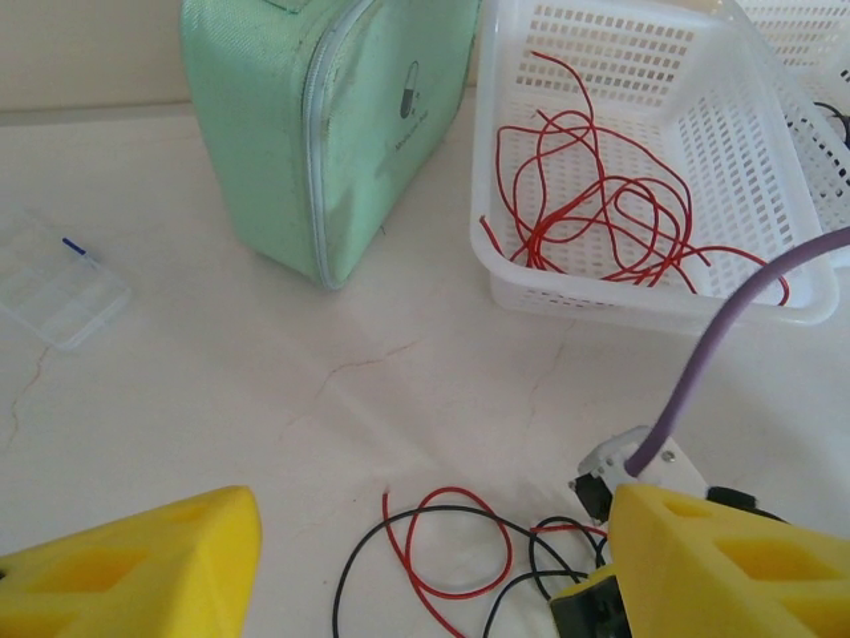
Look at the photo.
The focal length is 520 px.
On which side, left or right, of the fingers is the green pouch located at x=326, y=100?
[A] right
[B] left
Answer: B
How far does the hand have to reach forward to get level with the green pouch located at x=326, y=100?
[A] 210 mm
[B] 356 mm
[C] 603 mm
Answer: A
